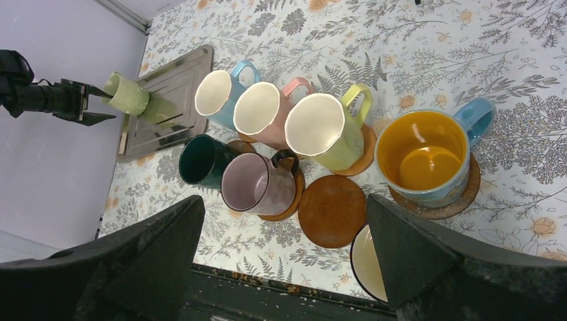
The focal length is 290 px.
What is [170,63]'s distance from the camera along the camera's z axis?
77.0 centimetres

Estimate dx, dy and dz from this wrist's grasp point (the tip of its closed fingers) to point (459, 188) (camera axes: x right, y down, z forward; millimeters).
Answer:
(180, 7, 149)

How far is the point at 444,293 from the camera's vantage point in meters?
0.08

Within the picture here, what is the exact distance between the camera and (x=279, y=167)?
0.43 metres

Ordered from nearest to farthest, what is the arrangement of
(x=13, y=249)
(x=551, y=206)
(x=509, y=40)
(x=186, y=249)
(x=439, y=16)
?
(x=186, y=249)
(x=551, y=206)
(x=509, y=40)
(x=439, y=16)
(x=13, y=249)

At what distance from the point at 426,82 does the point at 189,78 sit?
0.55 metres

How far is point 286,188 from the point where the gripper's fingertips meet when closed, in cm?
29.1

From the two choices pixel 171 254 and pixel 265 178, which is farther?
pixel 265 178

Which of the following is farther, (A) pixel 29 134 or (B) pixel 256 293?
(A) pixel 29 134

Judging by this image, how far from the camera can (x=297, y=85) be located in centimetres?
40.1

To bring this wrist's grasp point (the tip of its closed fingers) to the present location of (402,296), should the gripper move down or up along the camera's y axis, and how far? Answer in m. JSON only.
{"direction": "down", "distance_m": 0.030}

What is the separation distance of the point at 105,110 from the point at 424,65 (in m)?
0.86

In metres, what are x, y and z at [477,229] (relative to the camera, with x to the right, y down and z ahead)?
(0.228, 0.078, 0.342)

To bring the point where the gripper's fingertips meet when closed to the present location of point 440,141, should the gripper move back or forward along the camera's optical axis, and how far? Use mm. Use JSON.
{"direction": "forward", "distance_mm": 195}

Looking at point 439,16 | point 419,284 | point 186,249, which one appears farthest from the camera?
point 439,16

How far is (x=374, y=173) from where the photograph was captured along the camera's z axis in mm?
424

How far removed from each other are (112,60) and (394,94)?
0.87m

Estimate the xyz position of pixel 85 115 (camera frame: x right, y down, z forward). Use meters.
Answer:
(-0.472, -0.114, 0.674)

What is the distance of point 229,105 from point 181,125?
0.28 meters

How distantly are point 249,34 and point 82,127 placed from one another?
21.89 inches

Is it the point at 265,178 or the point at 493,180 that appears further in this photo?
the point at 265,178

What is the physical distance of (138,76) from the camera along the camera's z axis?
90.1cm

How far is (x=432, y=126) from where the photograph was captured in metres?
0.31

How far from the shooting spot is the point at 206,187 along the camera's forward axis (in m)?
0.49

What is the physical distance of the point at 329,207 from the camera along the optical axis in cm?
43.3

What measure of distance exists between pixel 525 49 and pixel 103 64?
3.314ft

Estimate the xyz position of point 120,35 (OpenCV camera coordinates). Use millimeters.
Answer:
(-531, -411, 918)
